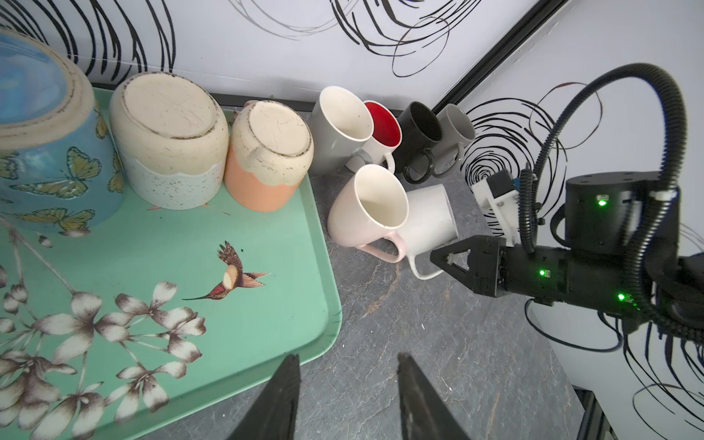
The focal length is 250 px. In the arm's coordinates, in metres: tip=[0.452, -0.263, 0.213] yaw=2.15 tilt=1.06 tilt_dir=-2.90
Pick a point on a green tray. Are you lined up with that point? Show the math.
Green tray: at (266, 335)
Where the gripper would land if lowered vertically: (249, 364)
Gap right in the picture: about 0.013 m
Gap up in the picture: about 0.026 m
Picture right, in the arm's axes = (cos(yaw), sin(yaw)) = (cos(2.15), sin(2.15)) = (-0.547, 0.837)
Picture up, in the arm's axes = (-sin(yaw), cos(yaw)) = (-0.837, -0.547)
Move = gap right * picture right + gap up * picture up = 0.013 * (-0.547, 0.837) + 0.026 * (-0.837, -0.547) = (-0.029, -0.003) m
Target = tip + move = (0.452, -0.263) + (-0.029, -0.003) = (0.423, -0.266) m
Distance to move = sqrt((-0.029)^2 + (-0.003)^2) = 0.029 m
Lined up (within 0.02 m)? 0.029 >= 0.02, so no
